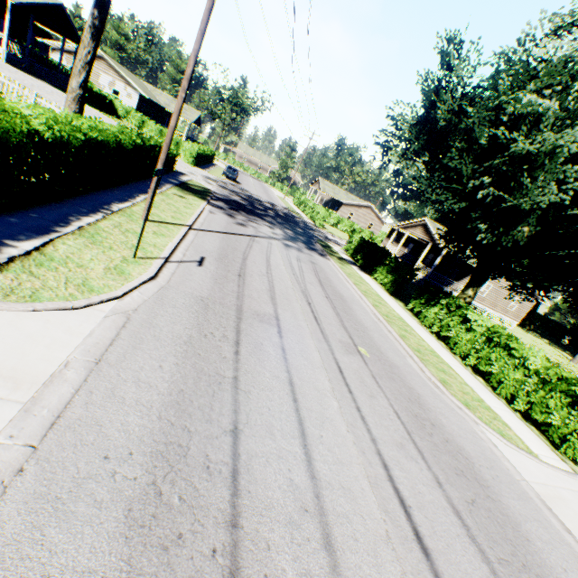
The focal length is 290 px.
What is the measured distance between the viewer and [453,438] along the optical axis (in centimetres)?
677

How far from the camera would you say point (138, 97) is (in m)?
38.3

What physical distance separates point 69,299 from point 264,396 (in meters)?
3.70

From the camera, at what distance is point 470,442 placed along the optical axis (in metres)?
6.93

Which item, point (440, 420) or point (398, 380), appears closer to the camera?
point (440, 420)

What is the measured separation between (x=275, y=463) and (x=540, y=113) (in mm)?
12838

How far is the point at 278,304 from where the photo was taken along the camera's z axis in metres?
9.03

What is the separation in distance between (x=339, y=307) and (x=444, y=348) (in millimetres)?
5645

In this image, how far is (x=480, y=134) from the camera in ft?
37.2

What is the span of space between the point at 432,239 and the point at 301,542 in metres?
33.7

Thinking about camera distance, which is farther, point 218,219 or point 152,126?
point 152,126

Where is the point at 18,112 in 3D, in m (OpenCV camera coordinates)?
(-6.50, -4.25, 6.95)

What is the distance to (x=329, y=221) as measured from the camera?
4844 cm

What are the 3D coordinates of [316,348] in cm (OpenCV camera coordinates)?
(73, 156, 762)

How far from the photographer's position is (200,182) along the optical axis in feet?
77.8

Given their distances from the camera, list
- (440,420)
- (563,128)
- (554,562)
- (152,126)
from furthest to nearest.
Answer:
1. (152,126)
2. (563,128)
3. (440,420)
4. (554,562)

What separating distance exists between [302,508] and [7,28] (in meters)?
37.0

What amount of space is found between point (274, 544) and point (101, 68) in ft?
167

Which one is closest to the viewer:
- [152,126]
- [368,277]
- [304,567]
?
[304,567]

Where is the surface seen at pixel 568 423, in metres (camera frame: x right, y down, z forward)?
(8.58, 4.11, 8.87)

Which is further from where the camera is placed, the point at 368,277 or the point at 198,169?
the point at 198,169

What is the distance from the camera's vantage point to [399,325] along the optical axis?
13.0 meters

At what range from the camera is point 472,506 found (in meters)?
5.07
